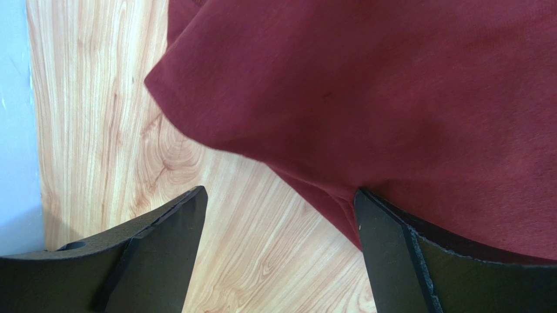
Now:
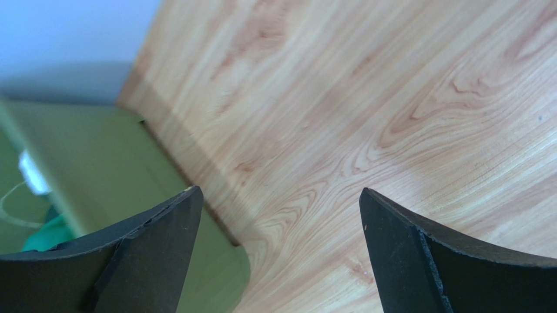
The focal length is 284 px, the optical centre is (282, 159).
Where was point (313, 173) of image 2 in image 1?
out of view
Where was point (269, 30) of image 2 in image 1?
[172, 160]
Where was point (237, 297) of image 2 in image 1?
out of view
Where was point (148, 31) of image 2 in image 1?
[39, 170]
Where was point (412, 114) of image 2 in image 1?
hidden
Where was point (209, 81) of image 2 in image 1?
hidden
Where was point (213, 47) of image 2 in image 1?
[116, 184]
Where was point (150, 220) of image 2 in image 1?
on the gripper
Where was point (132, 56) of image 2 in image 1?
[35, 200]
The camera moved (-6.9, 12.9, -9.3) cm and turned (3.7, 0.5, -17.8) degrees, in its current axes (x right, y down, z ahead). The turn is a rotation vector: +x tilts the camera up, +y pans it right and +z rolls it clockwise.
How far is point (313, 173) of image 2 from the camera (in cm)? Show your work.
Same point in image 1: out of view, so can't triangulate
Estimated depth ≈ 31.2 cm
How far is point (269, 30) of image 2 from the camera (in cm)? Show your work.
Same point in image 1: (172, 160)
Lens distortion: small
Without the rotation = (172, 160) rotated by (-3.7, -0.5, 17.8) degrees = (172, 144)
Disparity in y = 144 - 30 = 114 px
Pixels from centre = 144 - 159 = -15 px
Depth = (focal length · move down - pixels from centre · move ahead) / disparity = (284 · 12.9 - (-15) · (-9.3)) / 114 = (3663.6 - 139.5) / 114 = 3524.1 / 114 = 30.9 cm
